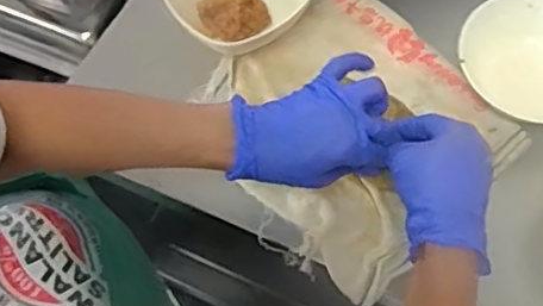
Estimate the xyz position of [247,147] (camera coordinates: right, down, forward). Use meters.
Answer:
(-0.017, -0.005, 0.509)

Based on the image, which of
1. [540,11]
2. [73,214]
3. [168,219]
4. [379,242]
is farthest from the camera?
[168,219]

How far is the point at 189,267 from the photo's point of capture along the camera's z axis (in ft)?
3.275

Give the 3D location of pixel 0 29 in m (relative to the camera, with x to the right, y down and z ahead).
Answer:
(-0.380, -0.175, 1.000)

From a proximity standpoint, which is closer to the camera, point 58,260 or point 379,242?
point 58,260

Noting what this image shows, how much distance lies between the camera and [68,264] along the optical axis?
33.5 centimetres

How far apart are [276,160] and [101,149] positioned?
0.404 feet

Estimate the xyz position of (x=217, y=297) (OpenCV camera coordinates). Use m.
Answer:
(-0.074, 0.198, 0.984)

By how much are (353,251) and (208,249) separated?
1.423ft

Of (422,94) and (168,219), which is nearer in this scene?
(422,94)

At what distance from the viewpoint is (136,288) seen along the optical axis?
0.360m

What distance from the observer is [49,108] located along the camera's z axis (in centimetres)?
47.1

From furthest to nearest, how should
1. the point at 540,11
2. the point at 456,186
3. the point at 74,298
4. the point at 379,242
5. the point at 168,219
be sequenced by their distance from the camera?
the point at 168,219, the point at 540,11, the point at 379,242, the point at 456,186, the point at 74,298

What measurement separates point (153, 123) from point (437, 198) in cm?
20.5

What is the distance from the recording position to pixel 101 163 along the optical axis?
497 mm

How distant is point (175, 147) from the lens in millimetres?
501

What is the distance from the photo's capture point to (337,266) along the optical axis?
1.965ft

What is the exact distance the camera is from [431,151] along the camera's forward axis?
51.2 centimetres

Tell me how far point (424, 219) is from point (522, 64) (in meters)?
0.255

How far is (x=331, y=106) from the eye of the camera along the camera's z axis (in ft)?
1.738

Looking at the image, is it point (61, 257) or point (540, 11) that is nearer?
point (61, 257)

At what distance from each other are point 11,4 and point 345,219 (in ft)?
2.012

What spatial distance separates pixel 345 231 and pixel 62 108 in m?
0.258
